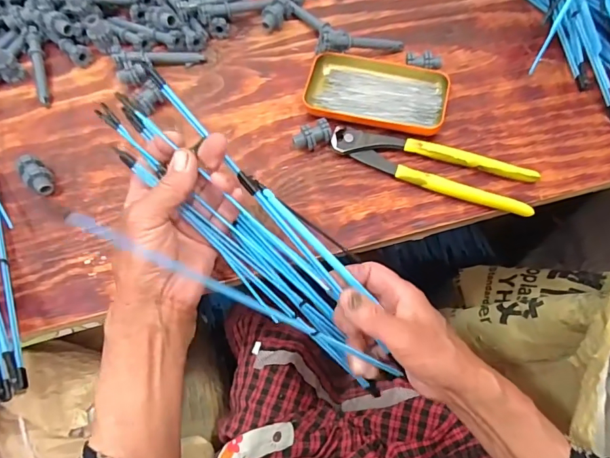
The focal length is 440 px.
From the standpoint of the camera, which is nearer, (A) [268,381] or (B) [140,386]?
(B) [140,386]

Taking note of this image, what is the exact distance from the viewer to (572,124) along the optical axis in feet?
1.502

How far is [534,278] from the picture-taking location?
0.793 meters

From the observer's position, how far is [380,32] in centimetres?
53.0

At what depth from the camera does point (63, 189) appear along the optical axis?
18.47 inches

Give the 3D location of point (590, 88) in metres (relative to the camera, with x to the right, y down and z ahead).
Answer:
(0.314, -0.152, 0.466)

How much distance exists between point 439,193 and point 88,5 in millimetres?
437

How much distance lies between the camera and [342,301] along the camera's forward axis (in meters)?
0.323

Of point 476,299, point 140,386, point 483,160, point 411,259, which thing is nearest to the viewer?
point 140,386

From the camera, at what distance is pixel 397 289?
358 millimetres

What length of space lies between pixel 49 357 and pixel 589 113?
0.762m

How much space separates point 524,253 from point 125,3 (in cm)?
93.7

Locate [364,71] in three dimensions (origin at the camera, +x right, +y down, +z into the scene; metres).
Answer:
(0.068, -0.169, 0.491)

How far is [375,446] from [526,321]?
1.040ft

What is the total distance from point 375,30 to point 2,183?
1.417ft

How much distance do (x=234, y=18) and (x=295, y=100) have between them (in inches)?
5.79

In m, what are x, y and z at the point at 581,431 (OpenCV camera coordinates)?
(0.294, 0.214, 0.418)

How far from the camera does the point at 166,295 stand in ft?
1.081

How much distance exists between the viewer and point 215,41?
54.5 centimetres

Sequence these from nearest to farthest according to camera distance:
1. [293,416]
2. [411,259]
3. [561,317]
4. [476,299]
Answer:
[293,416]
[561,317]
[476,299]
[411,259]

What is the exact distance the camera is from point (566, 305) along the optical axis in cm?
57.6

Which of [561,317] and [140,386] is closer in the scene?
[140,386]

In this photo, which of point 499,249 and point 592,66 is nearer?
point 592,66
